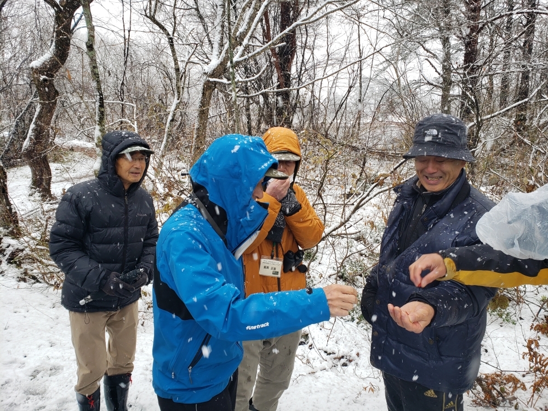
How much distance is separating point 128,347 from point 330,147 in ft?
13.7

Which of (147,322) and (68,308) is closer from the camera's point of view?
(68,308)

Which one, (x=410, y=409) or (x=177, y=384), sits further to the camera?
(x=410, y=409)

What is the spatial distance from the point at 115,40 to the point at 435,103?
8.39 meters

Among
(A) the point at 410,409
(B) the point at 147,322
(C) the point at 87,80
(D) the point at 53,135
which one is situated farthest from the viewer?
(C) the point at 87,80

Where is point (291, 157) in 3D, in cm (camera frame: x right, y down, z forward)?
(15, -40, 252)

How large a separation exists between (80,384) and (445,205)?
112 inches

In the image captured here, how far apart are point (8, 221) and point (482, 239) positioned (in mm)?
6853

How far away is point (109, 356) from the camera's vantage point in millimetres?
2658

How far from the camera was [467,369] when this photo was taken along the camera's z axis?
1.66 m

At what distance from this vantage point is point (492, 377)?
3.13 m

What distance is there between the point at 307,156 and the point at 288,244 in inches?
171

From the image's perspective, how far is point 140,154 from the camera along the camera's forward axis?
8.29ft

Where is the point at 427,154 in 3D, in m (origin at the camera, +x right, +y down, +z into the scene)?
(0.85, -0.28, 1.70)

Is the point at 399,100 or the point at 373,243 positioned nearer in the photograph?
the point at 373,243

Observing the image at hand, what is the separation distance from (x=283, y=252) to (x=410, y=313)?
117cm

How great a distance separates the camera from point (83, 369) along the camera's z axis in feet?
7.64

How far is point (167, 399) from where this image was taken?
1.54 m

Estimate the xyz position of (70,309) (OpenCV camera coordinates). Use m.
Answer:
(-1.57, 0.81, 2.36)

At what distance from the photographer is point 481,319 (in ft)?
5.68

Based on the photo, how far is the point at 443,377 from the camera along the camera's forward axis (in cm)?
163

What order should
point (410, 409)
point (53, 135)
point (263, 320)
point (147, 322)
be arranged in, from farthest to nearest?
1. point (53, 135)
2. point (147, 322)
3. point (410, 409)
4. point (263, 320)

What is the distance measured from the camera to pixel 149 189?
231 inches
